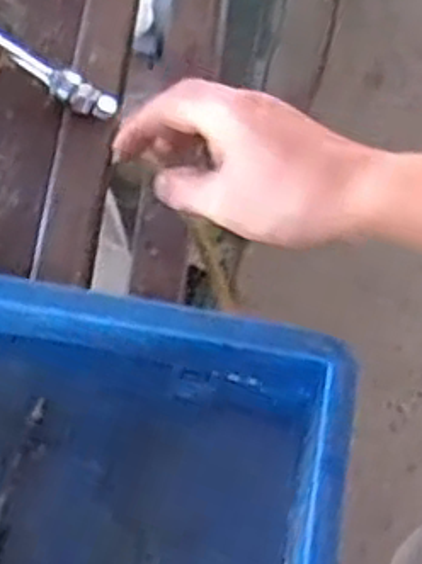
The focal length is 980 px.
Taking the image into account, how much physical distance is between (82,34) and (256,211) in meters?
0.282

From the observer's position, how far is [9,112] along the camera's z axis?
0.694 m

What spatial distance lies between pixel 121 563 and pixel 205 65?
37.4 cm

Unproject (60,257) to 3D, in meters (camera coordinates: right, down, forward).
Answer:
(-0.100, -0.017, 0.650)

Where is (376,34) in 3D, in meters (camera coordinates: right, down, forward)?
(0.265, -0.397, 1.560)

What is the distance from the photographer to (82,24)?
0.720m

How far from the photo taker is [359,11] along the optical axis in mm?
1577

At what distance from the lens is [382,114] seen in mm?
1583

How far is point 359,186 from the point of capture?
48.7 centimetres

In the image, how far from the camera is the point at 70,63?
0.712 m

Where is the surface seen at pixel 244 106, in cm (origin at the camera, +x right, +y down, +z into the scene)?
(1.7, -9.3, 51.3)

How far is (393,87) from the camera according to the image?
1.564 meters

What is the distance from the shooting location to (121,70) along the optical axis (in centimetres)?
70.1

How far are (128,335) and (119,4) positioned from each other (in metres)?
0.310

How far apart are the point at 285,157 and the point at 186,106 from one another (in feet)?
0.235

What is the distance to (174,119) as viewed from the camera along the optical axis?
542 millimetres
